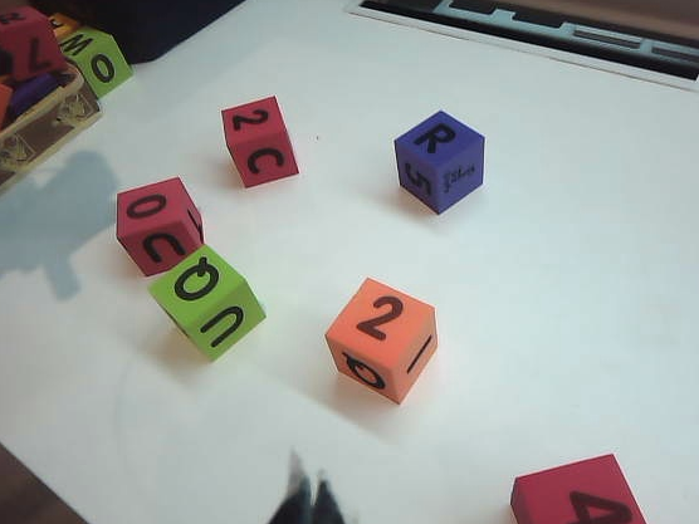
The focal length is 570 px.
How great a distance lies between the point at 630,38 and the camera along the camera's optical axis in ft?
1.853

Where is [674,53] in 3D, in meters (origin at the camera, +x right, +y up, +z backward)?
(0.308, 0.198, -0.540)

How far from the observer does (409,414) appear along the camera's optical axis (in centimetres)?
36.7

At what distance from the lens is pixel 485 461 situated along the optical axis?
0.340 m

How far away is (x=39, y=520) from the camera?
44.76 inches

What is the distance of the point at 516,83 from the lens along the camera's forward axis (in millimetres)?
551

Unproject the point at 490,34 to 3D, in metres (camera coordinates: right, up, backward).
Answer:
(0.149, 0.240, -0.607)

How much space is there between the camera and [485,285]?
0.417 metres

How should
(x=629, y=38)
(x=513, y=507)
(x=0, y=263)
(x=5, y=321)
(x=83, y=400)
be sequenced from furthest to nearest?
(x=629, y=38) > (x=0, y=263) > (x=5, y=321) > (x=83, y=400) > (x=513, y=507)

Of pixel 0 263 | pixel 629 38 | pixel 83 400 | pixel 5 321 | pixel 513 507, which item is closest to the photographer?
pixel 513 507

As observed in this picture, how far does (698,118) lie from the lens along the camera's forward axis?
483 mm

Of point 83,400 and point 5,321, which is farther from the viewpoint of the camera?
point 5,321

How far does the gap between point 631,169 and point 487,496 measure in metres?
0.292

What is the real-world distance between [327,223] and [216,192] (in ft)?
0.380

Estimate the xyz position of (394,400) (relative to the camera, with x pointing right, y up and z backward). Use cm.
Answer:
(2.9, -9.1, -37.2)

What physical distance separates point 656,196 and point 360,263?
0.775ft

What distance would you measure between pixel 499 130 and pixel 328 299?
22.8 cm

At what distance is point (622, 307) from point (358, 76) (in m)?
0.357

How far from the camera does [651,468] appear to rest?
1.058 feet

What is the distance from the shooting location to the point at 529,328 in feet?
1.280

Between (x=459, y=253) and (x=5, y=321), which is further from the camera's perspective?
(x=5, y=321)

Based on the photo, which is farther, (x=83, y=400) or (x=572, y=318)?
(x=83, y=400)

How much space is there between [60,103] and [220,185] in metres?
0.200
